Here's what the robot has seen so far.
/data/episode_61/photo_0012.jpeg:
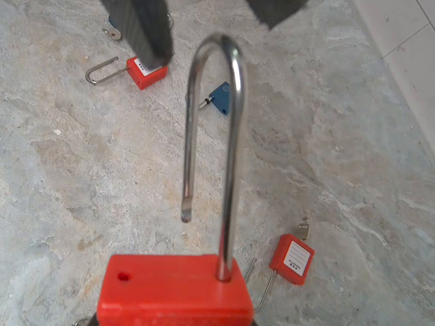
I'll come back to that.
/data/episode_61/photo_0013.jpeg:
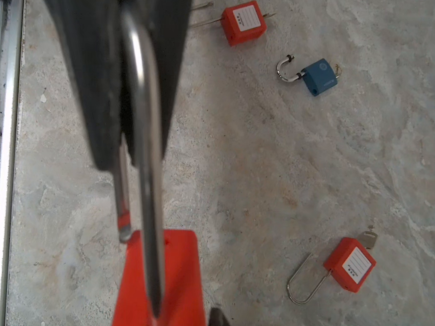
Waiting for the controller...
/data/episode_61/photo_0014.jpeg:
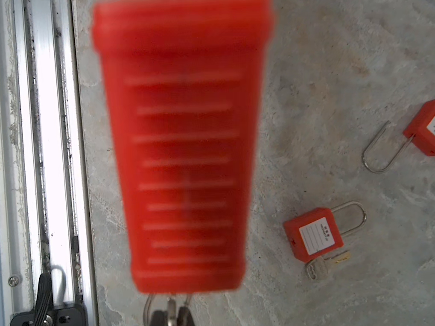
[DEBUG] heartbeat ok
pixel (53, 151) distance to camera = 27.5 cm
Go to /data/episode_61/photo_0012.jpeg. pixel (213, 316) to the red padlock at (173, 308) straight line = 0.9 cm
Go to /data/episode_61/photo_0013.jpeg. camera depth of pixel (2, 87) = 27.1 cm
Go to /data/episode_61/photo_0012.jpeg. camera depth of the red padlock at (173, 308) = 6.6 cm
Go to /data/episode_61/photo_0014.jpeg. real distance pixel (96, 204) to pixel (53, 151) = 6.9 cm
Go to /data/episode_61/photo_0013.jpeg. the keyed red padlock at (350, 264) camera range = 37.3 cm
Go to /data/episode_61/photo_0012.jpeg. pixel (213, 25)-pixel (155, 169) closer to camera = pixel (155, 169)
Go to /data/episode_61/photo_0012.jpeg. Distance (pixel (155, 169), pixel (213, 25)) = 26.2 cm
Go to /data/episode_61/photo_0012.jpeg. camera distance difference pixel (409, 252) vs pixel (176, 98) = 6.6 cm
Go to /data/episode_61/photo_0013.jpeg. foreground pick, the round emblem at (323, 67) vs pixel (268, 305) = pixel (268, 305)
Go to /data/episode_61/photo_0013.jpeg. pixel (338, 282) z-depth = 38.8 cm
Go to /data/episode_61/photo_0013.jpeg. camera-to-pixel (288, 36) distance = 41.8 cm
